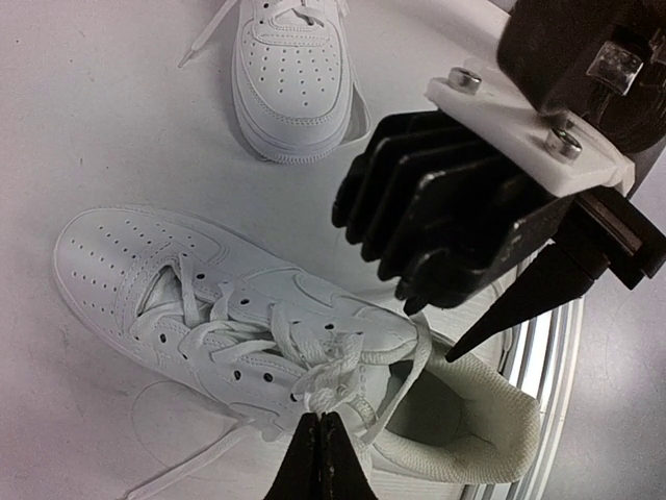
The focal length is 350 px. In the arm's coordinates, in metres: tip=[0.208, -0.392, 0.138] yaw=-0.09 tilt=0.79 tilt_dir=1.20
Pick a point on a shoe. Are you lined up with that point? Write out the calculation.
Shoe: pixel (206, 309)
Going straight down, the gripper lands at: (303, 407)
Offset right in the picture ≈ -0.039 m
Offset up in the picture ≈ 0.038 m
Picture right, in the arm's axes = (cos(yaw), sin(yaw)) = (cos(-0.09), sin(-0.09)) = (0.996, -0.090)
Picture up, in the arm's axes = (-sin(yaw), cos(yaw)) = (0.090, 0.996)
Move = offset right × picture right + offset up × picture up = -0.039 × (0.996, -0.090) + 0.038 × (0.090, 0.996) = (-0.035, 0.041) m
New position = tip + move = (0.208, -0.392) + (-0.035, 0.041) = (0.173, -0.351) m
Distance to move = √((-0.035)² + 0.041²) = 0.054 m
Lined up (within 0.02 m)? 0.054 ≥ 0.02, so no
